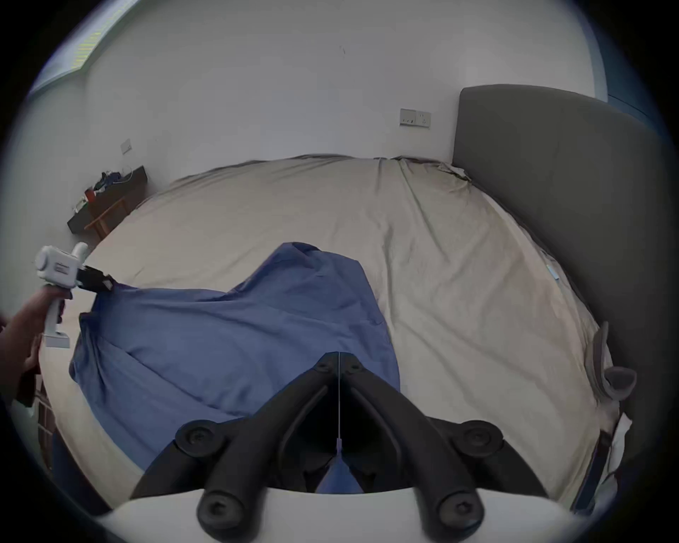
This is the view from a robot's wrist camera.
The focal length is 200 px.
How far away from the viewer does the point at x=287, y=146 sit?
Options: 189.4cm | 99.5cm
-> 99.5cm
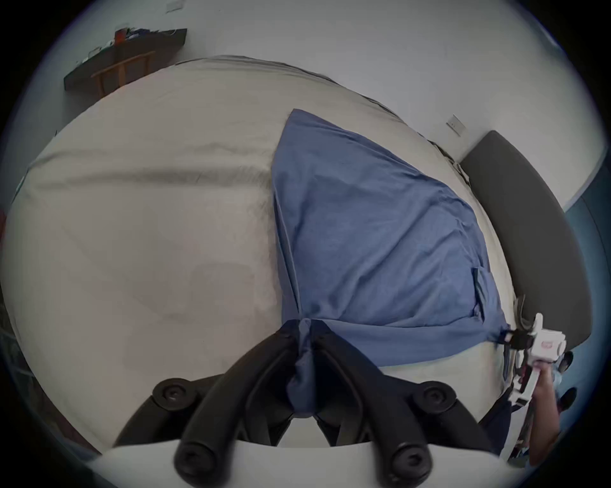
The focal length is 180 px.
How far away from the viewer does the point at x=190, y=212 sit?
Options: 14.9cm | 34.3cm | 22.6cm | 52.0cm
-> 14.9cm
